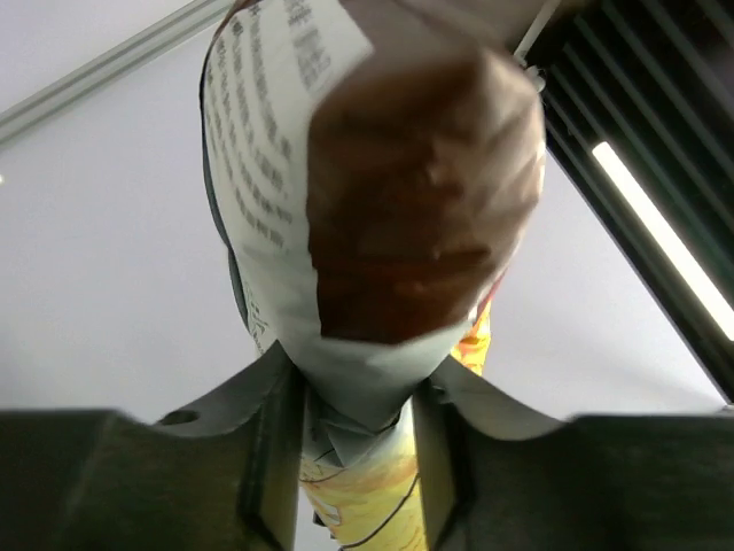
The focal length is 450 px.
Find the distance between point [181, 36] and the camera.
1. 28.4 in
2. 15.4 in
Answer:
1. 28.4 in
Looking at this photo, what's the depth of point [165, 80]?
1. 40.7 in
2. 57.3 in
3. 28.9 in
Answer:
3. 28.9 in
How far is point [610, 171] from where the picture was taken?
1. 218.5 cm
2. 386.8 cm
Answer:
1. 218.5 cm
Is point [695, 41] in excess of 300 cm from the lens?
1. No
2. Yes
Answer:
1. No
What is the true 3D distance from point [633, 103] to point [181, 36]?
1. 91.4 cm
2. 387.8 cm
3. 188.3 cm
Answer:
3. 188.3 cm
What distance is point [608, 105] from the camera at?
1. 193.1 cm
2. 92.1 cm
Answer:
1. 193.1 cm
